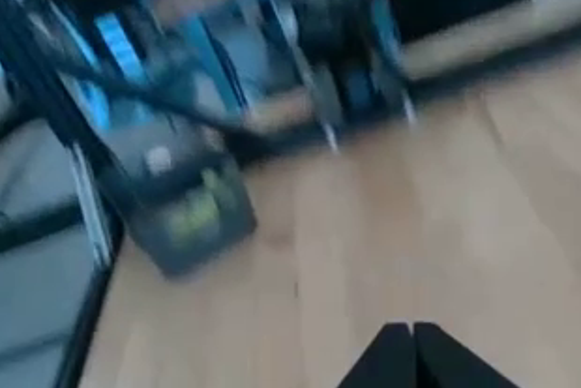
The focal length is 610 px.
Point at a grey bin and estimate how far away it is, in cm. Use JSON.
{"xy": [184, 207], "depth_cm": 65.0}
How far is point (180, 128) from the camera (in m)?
0.818
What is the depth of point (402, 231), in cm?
61.1
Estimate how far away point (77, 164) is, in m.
0.811
